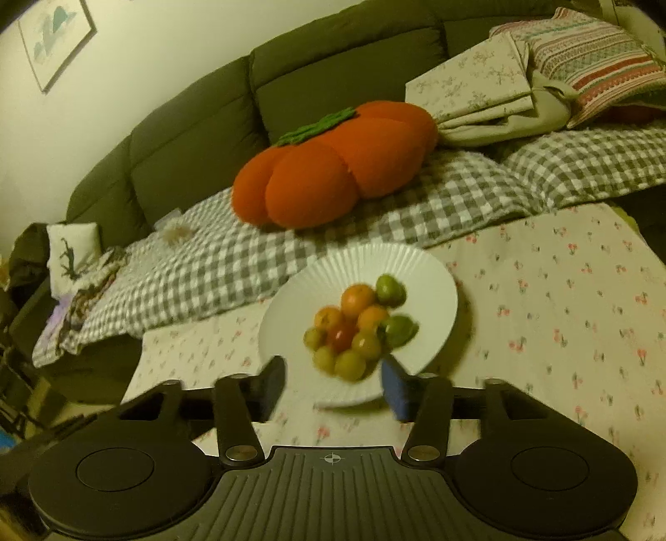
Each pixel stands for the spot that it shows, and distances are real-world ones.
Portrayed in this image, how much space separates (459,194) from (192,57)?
110.6 cm

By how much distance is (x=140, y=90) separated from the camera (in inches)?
35.11

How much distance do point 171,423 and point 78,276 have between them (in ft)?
4.540

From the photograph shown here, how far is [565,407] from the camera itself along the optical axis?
180mm

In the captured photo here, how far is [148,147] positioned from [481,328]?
1.182m

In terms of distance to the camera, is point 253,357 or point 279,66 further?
point 279,66

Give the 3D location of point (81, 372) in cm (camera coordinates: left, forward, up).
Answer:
(84.3, 75.6, -28.1)

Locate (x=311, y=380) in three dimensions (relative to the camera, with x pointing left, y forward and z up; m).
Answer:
(0.021, 0.279, -0.085)

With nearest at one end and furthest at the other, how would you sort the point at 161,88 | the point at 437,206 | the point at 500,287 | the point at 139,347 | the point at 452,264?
1. the point at 500,287
2. the point at 452,264
3. the point at 437,206
4. the point at 139,347
5. the point at 161,88

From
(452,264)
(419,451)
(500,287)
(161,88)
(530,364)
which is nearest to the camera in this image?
(419,451)

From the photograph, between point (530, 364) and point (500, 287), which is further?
point (500, 287)

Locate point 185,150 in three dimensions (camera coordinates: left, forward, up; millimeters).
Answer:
(492, 870, 457)

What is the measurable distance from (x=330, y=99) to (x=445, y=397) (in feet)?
2.835

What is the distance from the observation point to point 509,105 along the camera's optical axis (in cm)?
39.6

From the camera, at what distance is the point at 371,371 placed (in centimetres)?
26.9

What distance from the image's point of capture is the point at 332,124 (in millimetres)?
424

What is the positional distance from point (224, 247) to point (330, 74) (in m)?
0.595

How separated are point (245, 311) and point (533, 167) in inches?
19.73

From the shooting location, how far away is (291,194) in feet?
1.272

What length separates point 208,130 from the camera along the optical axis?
2.743 ft

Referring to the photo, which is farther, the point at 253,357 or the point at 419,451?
the point at 253,357

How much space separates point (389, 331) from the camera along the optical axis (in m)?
0.272

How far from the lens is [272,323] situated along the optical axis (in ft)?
1.129
